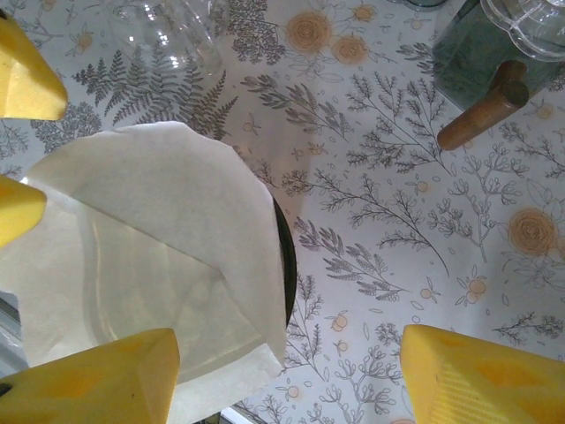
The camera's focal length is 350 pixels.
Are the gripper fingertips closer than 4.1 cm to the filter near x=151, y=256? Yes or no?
No
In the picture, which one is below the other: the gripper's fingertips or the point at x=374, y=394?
The point at x=374, y=394
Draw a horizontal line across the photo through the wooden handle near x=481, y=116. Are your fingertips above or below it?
Below
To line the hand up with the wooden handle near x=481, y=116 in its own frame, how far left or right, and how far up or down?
Right by 13.0 cm and up by 3.3 cm
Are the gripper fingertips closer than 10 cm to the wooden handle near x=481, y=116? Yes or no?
No
